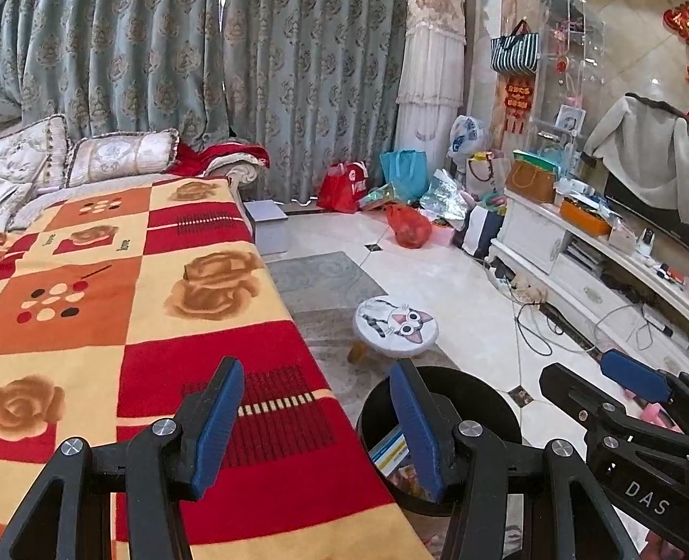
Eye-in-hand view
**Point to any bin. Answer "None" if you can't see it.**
(481,408)

